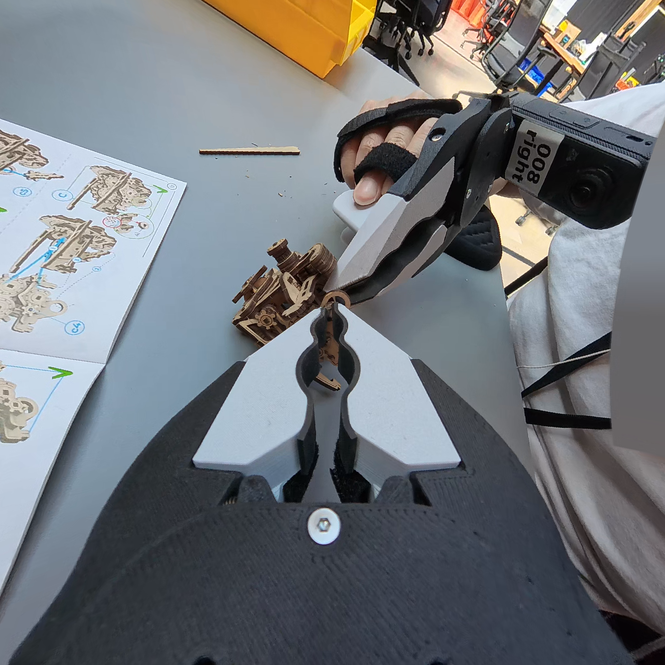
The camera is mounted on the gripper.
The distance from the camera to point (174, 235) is 19.7 cm.
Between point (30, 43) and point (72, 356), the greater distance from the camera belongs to point (30, 43).
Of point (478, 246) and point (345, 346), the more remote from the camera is point (478, 246).
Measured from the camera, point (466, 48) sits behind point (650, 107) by 414.2 cm.
